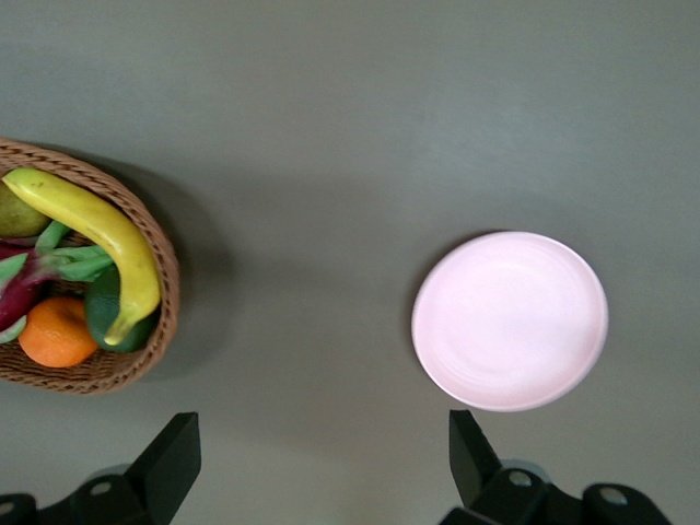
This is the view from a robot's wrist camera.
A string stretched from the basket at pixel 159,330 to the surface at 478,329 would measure 0.33 m.
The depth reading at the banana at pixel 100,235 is 0.40 m.
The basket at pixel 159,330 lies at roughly 0.41 m from the camera.
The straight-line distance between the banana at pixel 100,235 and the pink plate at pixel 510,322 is 0.42 m.
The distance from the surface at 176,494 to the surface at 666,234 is 0.49 m.
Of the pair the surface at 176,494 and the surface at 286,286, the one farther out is the surface at 286,286.
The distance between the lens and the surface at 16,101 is 0.44 m.
